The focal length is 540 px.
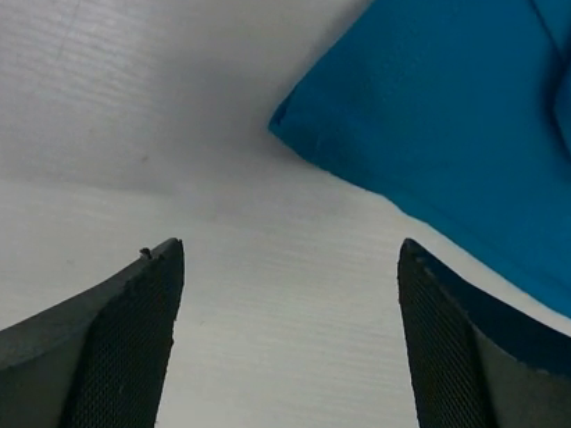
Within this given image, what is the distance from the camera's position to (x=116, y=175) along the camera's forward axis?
16.3 cm

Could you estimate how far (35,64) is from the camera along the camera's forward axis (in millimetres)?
144

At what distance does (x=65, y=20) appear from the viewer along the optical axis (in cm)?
13.7

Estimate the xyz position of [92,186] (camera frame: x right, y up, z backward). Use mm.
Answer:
(-58, 8, -165)

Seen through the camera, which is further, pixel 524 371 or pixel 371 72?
pixel 371 72

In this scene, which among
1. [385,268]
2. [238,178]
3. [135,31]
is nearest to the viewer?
[135,31]

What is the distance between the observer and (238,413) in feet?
0.745

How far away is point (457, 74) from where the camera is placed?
0.146m

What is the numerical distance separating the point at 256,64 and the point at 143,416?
0.296ft

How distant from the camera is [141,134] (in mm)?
156

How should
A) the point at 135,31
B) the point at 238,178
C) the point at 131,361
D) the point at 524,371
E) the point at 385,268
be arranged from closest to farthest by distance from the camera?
1. the point at 524,371
2. the point at 131,361
3. the point at 135,31
4. the point at 238,178
5. the point at 385,268

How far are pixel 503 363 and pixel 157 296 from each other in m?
0.081

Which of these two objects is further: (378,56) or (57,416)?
(378,56)

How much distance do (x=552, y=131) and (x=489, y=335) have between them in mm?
96

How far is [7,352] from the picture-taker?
0.078 m

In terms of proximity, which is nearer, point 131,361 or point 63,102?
point 131,361

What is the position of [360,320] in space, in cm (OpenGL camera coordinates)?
(2.8, -3.9, -20.0)

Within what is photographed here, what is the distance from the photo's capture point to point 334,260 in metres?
0.184

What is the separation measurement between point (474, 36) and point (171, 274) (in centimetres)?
10.1

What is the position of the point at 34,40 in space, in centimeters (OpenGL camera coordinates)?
(-6.5, 4.5, -14.0)

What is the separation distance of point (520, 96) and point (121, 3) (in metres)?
0.111

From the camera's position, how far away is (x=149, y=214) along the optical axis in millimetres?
171

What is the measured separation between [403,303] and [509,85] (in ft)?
0.224
